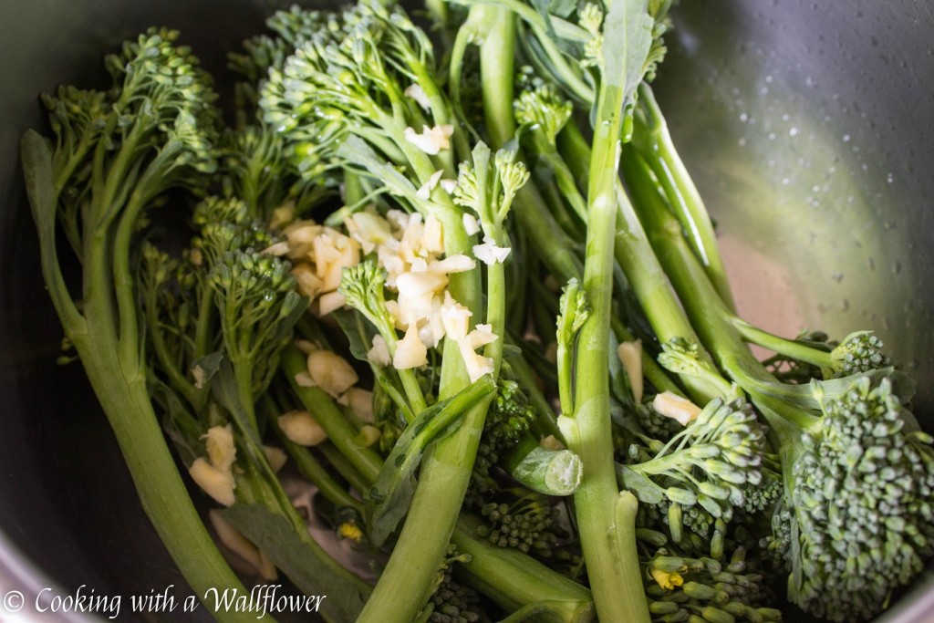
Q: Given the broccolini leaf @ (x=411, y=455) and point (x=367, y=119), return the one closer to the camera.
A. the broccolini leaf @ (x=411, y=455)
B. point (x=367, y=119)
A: A. the broccolini leaf @ (x=411, y=455)
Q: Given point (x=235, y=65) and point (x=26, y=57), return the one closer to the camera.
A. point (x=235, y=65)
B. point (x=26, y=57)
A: B. point (x=26, y=57)
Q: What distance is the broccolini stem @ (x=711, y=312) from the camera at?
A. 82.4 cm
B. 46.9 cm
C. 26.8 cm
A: C. 26.8 cm
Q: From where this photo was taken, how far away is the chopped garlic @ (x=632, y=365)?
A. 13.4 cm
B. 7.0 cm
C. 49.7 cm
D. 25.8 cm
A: D. 25.8 cm
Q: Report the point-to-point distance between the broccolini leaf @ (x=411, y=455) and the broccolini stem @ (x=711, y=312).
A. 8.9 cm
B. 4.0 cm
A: A. 8.9 cm
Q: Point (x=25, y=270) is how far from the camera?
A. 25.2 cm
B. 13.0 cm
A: A. 25.2 cm
